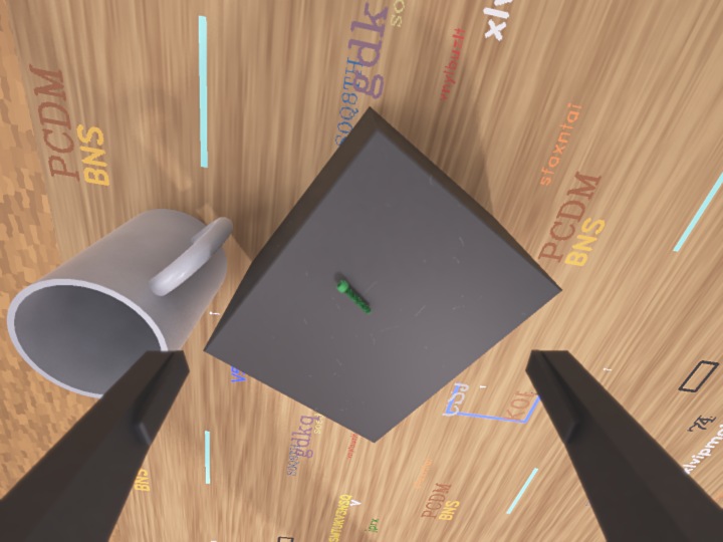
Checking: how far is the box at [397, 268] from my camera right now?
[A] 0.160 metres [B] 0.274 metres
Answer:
A
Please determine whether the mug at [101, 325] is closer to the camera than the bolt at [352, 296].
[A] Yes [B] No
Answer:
B
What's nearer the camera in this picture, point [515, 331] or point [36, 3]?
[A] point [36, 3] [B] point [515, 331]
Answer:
A
